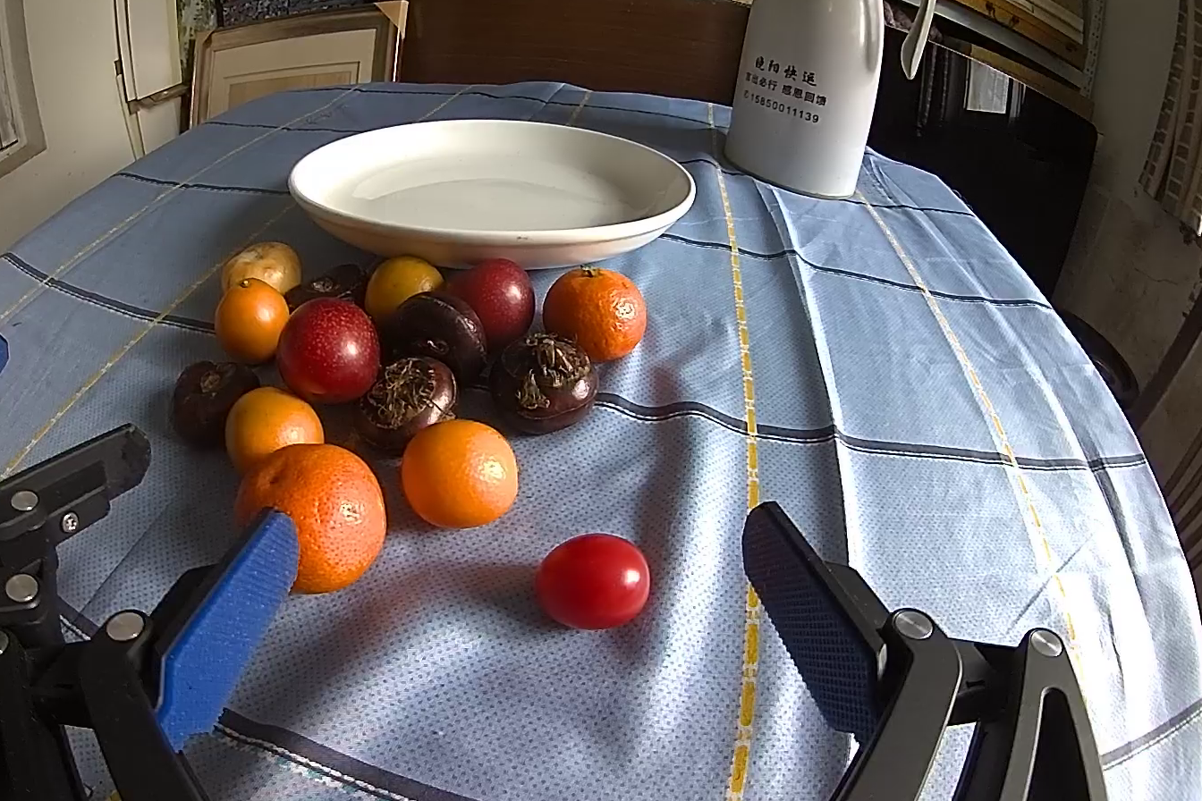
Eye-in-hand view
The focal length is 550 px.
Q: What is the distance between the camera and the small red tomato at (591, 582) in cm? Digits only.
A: 13.9
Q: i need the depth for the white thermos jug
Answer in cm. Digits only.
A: 39.0
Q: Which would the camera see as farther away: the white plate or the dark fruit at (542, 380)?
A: white plate
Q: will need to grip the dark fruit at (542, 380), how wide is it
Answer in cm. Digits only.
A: 4.0
